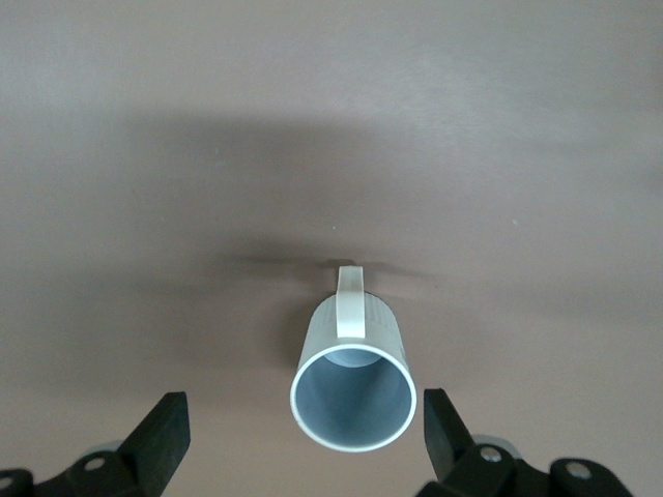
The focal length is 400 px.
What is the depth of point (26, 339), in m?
0.370
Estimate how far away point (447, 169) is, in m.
0.304
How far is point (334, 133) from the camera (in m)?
0.300
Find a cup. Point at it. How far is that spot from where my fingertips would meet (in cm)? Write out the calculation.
Where the fingertips would meet: at (307, 396), depth ~ 16.4 cm
Cup: at (350, 385), depth ~ 33.5 cm
Forward = object depth - fingertip depth = 33.5 - 16.4 = 17.1 cm
Right of the fingertips ~ 2.5 cm
Down from the fingertips ~ 5.4 cm
Total distance = sqrt(forward**2 + right**2 + down**2) = sqrt(17.1**2 + 2.5**2 + 5.4**2) = 18.1 cm
